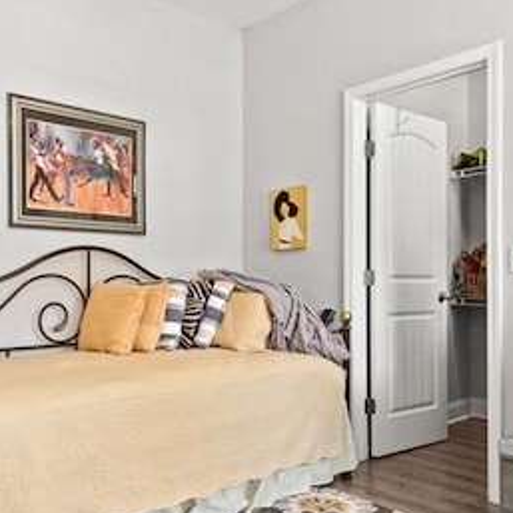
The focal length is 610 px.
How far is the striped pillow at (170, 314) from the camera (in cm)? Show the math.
Edges: (177, 279), (168, 350)
Real size ≈ 36.5 cm
Apparent size = √((177 − 168)² + (350 − 279)²) = 72 px
Depth = focal length × real size ÷ apparent size = 610 × 36.5 ÷ 72 = 309.2 cm
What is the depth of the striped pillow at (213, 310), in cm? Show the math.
Edges: (224, 280), (198, 348)
Real size ≈ 38.2 cm
Apparent size = √((224 − 198)² + (348 − 280)²) = 73 px
Depth = focal length × real size ÷ apparent size = 610 × 38.2 ÷ 73 = 319.2 cm
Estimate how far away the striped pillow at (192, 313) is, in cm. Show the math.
Edges: (199, 279), (190, 347)
Real size ≈ 36.7 cm
Apparent size = √((199 − 190)² + (347 − 279)²) = 69 px
Depth = focal length × real size ÷ apparent size = 610 × 36.7 ÷ 69 = 324.4 cm
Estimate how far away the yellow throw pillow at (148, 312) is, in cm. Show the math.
Edges: (157, 282), (144, 352)
Real size ≈ 36.1 cm
Apparent size = √((157 − 144)² + (352 − 282)²) = 71 px
Depth = focal length × real size ÷ apparent size = 610 × 36.1 ÷ 71 = 310.2 cm
